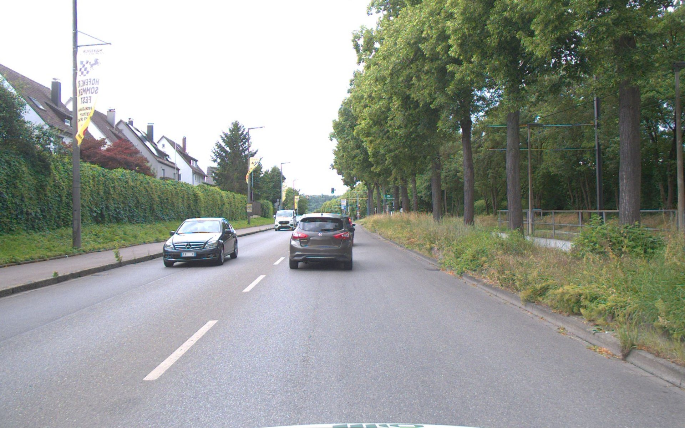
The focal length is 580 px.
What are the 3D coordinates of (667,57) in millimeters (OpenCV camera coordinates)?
(5529, -2521, 9982)

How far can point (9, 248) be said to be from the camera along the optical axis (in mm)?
18194

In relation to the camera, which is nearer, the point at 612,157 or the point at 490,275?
the point at 490,275

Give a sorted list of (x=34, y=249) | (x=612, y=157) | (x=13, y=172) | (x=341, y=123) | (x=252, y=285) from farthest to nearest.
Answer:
(x=341, y=123), (x=612, y=157), (x=13, y=172), (x=34, y=249), (x=252, y=285)

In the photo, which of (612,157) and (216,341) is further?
(612,157)

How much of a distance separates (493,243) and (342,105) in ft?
101

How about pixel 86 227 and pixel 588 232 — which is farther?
pixel 86 227

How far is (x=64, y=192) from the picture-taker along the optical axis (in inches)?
951

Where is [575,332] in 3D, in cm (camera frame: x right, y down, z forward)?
(306, 157, 777)

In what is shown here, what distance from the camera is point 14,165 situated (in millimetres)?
20493

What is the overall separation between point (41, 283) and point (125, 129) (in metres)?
67.2

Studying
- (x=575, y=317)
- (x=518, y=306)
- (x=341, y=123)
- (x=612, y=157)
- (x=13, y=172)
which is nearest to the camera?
(x=575, y=317)

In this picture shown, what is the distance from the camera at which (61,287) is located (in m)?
13.5

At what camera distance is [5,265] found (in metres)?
16.3

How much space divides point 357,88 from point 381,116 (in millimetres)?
3925

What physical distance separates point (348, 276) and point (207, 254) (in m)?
5.71

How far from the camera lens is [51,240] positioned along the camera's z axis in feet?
70.5

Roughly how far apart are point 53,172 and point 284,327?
1868 cm

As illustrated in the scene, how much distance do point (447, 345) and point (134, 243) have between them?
75.9 ft

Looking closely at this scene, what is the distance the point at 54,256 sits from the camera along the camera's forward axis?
63.1 feet

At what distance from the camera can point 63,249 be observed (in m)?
20.3

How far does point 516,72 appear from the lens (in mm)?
13225

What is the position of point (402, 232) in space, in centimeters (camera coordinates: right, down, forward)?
(297, 114, 3150)
